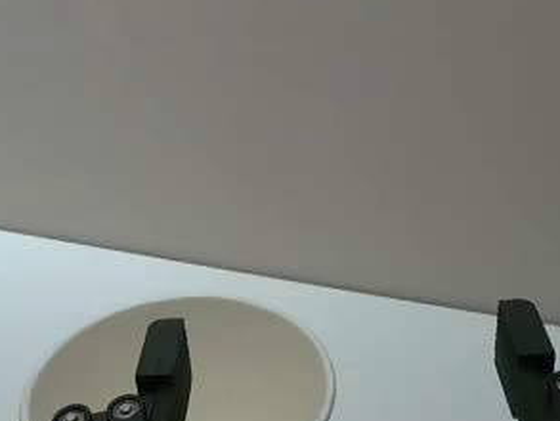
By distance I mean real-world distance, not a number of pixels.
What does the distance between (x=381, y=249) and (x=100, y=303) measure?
173 mm

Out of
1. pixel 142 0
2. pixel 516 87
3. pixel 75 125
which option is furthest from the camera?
pixel 75 125

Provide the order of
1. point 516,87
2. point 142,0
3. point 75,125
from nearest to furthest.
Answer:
1. point 516,87
2. point 142,0
3. point 75,125

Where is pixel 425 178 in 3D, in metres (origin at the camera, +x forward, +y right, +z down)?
(0.423, 0.082, -0.018)

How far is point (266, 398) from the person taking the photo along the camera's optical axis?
232mm

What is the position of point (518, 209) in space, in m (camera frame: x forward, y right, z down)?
(0.411, 0.132, -0.001)

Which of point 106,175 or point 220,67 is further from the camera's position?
point 106,175

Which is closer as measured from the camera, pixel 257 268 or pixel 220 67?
pixel 220 67

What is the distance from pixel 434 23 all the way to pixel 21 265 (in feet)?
1.019

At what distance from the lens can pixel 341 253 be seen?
18.31 inches

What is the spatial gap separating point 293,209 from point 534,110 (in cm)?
15.6

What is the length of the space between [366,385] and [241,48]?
195mm

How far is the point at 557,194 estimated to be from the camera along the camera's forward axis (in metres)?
0.400

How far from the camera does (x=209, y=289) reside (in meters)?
0.479

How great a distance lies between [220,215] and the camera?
0.483 m

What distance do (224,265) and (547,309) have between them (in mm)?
202

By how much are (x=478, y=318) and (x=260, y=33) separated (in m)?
0.207

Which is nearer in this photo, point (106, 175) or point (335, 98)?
point (335, 98)

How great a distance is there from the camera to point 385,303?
1.504 ft

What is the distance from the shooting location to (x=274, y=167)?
1.489ft

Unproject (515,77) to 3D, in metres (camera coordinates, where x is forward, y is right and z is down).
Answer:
(0.378, 0.121, -0.068)

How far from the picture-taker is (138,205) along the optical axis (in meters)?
0.503

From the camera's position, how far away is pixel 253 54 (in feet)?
1.391
